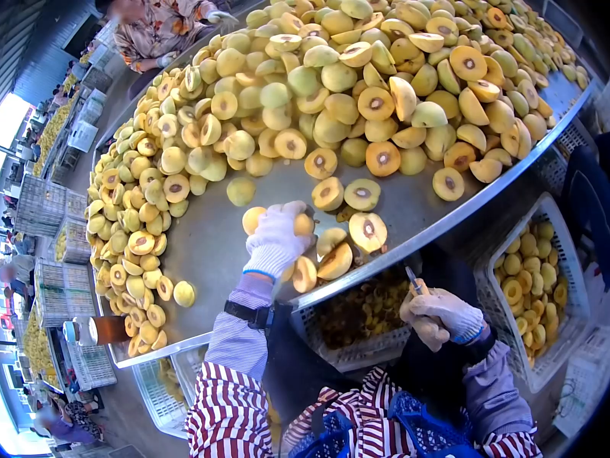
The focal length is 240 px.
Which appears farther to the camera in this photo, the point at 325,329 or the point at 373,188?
the point at 325,329

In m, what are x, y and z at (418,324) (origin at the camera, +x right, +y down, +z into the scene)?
(0.163, 0.135, 0.285)

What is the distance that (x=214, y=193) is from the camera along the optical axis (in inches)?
21.73

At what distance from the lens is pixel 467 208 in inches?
13.17

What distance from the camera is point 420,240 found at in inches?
13.91

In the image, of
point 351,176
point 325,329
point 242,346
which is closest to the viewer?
point 242,346

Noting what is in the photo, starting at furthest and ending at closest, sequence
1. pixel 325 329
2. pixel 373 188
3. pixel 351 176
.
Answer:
pixel 325 329 → pixel 351 176 → pixel 373 188

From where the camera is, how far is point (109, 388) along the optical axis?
1.095 metres

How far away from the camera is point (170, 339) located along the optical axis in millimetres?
534

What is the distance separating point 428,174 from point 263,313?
39.2 centimetres

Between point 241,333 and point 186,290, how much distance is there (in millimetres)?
286

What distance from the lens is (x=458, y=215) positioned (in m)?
0.335

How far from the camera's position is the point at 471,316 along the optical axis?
0.857ft

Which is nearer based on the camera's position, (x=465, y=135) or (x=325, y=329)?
(x=465, y=135)

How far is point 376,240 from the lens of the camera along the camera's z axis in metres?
0.383

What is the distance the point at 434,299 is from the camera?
0.274 m

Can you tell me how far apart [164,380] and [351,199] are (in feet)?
3.814

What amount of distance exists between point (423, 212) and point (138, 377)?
123.8cm

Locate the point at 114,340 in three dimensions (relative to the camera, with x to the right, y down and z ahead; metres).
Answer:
(-0.653, 0.397, 0.547)

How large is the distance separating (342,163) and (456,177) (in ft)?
0.771

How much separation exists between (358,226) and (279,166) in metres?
0.230

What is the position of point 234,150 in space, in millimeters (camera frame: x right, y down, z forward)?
(-146, -164, 455)
